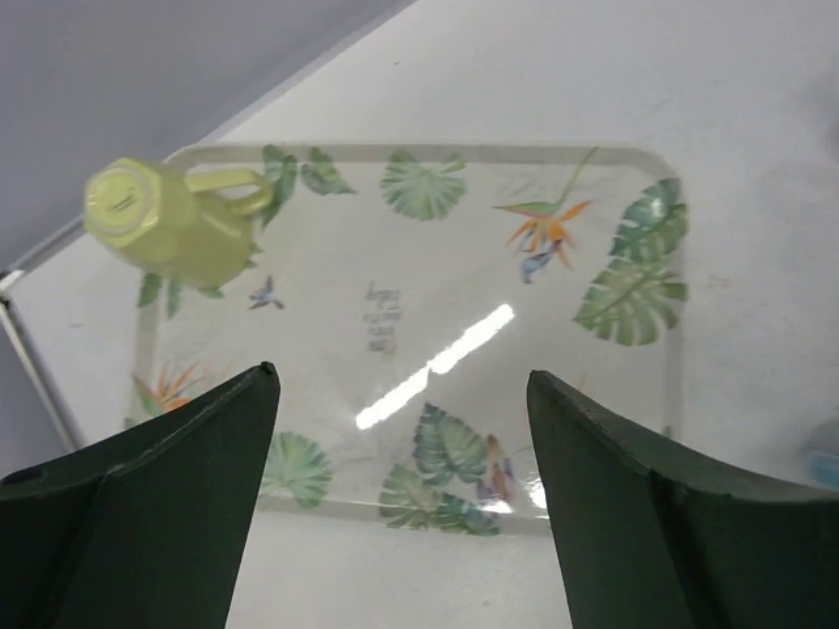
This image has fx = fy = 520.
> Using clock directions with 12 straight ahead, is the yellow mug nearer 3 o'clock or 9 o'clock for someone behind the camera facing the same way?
9 o'clock
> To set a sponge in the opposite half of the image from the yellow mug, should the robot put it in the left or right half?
Right
